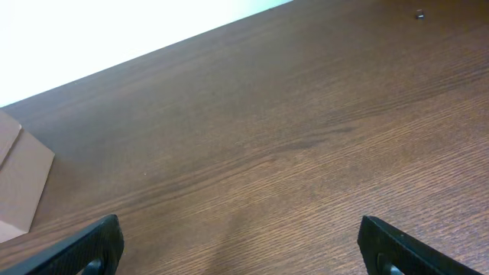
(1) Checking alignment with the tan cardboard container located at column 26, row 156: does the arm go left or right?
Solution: Left
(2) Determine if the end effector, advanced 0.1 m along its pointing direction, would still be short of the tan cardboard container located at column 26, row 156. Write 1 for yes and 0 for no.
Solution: 1
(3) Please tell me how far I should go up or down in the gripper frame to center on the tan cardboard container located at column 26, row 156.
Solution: Down: 0.088 m
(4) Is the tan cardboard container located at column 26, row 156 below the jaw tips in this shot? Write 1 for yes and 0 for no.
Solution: 0
